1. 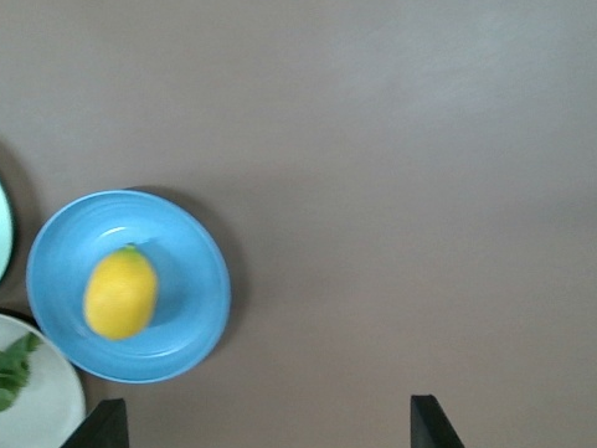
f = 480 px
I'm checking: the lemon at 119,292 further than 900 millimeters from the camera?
no
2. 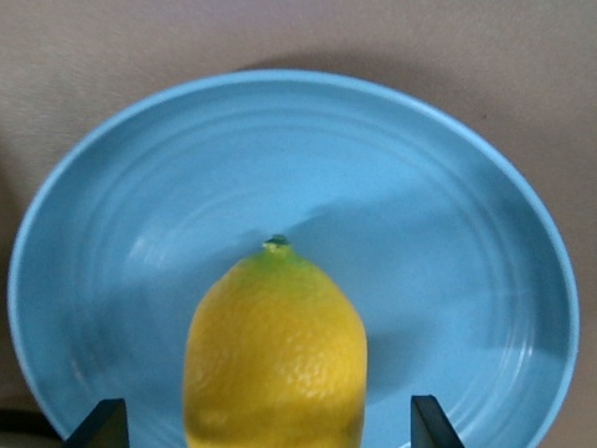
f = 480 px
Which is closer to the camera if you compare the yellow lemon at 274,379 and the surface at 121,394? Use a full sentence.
Looking at the yellow lemon at 274,379 and the surface at 121,394, the camera sits closer to the yellow lemon at 274,379.
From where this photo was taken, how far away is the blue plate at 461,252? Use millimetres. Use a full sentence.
The blue plate at 461,252 lies at roughly 161 millimeters from the camera.
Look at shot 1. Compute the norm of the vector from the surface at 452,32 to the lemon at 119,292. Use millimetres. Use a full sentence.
Measured point to point, the surface at 452,32 and the lemon at 119,292 are 379 millimeters apart.
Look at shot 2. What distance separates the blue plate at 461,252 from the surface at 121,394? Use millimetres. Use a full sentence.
The segment joining the blue plate at 461,252 and the surface at 121,394 has a length of 146 millimeters.
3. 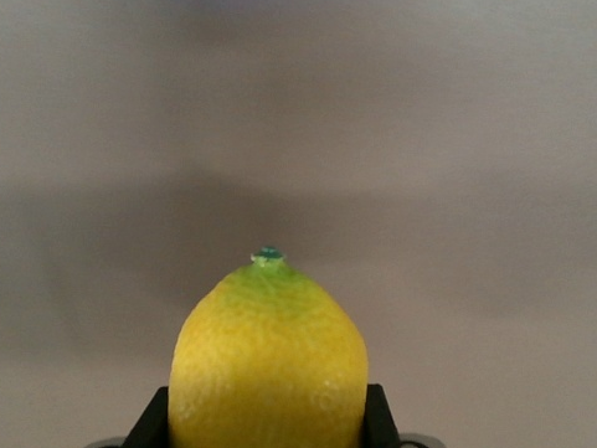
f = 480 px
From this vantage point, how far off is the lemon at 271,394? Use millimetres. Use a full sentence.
The depth of the lemon at 271,394 is 124 millimeters.
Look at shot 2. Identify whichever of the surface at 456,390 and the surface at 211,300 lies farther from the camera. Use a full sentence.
In terms of distance to the camera, between the surface at 456,390 and the surface at 211,300 the larger belongs to the surface at 456,390.
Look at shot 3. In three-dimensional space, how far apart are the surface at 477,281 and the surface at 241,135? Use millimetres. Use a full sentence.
From the surface at 477,281 to the surface at 241,135 it is 147 millimeters.
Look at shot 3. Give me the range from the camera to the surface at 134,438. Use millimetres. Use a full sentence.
Measured from the camera, the surface at 134,438 is 123 millimeters away.
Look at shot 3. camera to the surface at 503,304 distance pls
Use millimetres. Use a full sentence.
The scene depth at the surface at 503,304 is 263 millimeters.
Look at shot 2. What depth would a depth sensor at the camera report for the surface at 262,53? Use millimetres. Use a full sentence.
From the lens, the surface at 262,53 is about 157 millimeters away.
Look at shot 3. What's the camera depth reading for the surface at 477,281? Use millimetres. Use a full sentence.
Looking through the camera, the surface at 477,281 is about 258 millimeters away.
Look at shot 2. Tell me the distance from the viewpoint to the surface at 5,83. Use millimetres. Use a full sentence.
The surface at 5,83 is at a depth of 168 millimeters.
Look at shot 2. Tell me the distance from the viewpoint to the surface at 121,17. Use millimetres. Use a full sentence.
The surface at 121,17 is at a depth of 156 millimeters.
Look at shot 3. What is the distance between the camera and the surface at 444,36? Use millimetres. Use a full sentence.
From the lens, the surface at 444,36 is about 205 millimeters away.
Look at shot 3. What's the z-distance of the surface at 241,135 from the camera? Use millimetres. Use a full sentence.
The scene depth at the surface at 241,135 is 237 millimeters.
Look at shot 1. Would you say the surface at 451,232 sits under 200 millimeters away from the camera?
no
